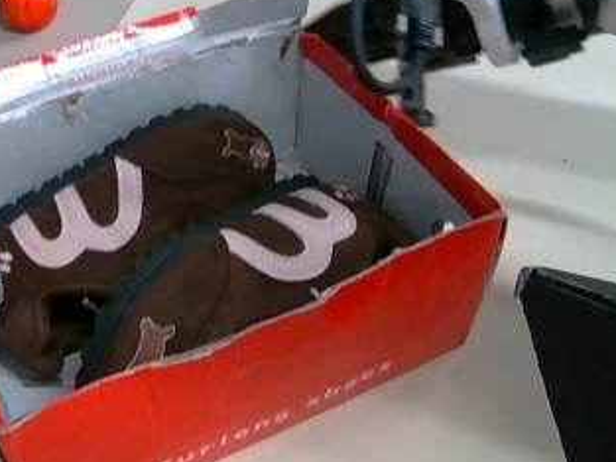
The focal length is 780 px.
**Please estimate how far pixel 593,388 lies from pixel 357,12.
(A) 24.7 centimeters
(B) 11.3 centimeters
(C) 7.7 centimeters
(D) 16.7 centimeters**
A

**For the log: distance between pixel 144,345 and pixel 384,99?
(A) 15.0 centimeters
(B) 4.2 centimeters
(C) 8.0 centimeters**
A

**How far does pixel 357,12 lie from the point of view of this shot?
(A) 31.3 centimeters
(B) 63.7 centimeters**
A

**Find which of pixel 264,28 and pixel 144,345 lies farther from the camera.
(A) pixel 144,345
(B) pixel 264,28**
B

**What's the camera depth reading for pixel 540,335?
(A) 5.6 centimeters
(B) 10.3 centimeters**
B

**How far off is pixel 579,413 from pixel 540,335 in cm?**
1.3 centimeters.

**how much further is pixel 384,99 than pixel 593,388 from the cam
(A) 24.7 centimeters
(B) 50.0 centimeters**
A

